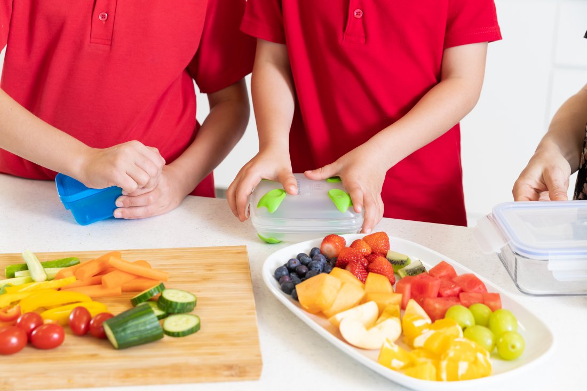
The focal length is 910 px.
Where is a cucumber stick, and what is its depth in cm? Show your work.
Location: (44, 264)
Edge pixels: (4, 271), (78, 260)
Apparent span = √((78 − 4)² + (271 − 260)²) = 75 px
True span ≈ 9.0 cm
Distance from the camera = focal length × true span ÷ apparent span = 910 × 9.0 ÷ 75 = 109.2 cm
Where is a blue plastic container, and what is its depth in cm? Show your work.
Location: (87, 199)
Edge pixels: (57, 188), (113, 210)
Apparent span = √((113 − 57)² + (210 − 188)²) = 60 px
True span ≈ 8.3 cm
Distance from the camera = focal length × true span ÷ apparent span = 910 × 8.3 ÷ 60 = 125.9 cm
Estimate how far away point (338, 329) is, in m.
0.966
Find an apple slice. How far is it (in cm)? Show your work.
Location: (370, 333)
Edge pixels: (340, 333), (401, 332)
Apparent span = √((401 − 340)² + (333 − 332)²) = 61 px
True span ≈ 6.2 cm
Distance from the camera = focal length × true span ÷ apparent span = 910 × 6.2 ÷ 61 = 92.5 cm
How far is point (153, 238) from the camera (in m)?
1.212
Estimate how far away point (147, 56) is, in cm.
133.3
